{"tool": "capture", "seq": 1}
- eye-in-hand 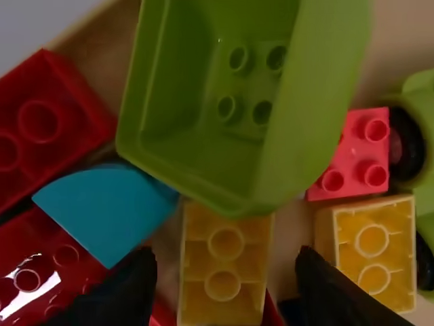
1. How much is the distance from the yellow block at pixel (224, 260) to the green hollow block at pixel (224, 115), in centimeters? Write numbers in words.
five centimetres
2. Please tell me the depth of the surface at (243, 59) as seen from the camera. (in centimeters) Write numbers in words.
eight centimetres
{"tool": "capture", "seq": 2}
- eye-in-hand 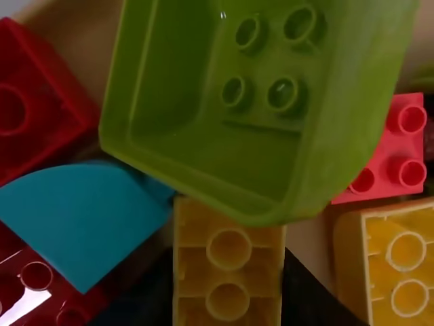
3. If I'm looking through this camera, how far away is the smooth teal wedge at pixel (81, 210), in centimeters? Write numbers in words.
six centimetres
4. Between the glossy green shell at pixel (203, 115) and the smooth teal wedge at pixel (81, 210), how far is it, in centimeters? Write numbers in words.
four centimetres
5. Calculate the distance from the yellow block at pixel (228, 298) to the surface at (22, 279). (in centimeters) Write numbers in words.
six centimetres
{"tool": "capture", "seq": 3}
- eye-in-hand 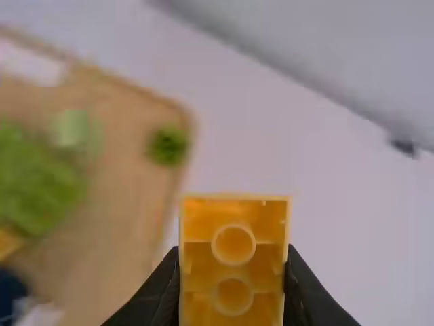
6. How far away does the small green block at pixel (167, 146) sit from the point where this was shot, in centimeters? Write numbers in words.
twenty-seven centimetres
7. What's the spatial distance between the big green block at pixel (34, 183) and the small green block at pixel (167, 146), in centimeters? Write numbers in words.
twelve centimetres
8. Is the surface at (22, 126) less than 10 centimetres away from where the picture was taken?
no
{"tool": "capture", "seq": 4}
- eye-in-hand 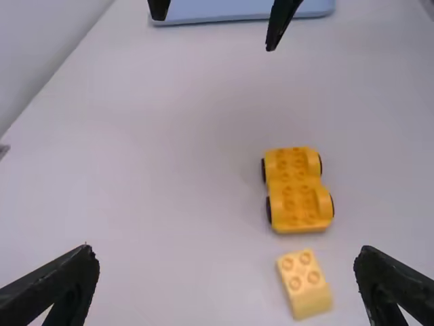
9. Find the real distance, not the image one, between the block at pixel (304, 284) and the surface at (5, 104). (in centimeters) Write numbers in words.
fifty-two centimetres
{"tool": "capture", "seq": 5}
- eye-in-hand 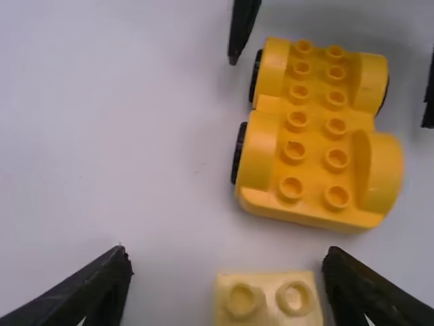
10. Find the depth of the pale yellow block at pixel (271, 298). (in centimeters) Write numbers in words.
eight centimetres
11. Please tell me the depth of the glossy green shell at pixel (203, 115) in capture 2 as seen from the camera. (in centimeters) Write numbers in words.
eight centimetres
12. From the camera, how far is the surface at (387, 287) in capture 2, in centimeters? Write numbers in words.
nine centimetres
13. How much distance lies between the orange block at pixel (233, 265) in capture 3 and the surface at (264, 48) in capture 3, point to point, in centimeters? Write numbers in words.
thirty-five centimetres
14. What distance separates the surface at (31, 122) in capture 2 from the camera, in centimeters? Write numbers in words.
seven centimetres
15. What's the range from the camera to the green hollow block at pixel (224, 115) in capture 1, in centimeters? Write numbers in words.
nine centimetres
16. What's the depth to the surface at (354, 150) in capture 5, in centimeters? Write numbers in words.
ten centimetres
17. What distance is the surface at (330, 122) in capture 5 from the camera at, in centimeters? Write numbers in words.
eleven centimetres
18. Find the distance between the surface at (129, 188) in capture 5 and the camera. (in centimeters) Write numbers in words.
twelve centimetres
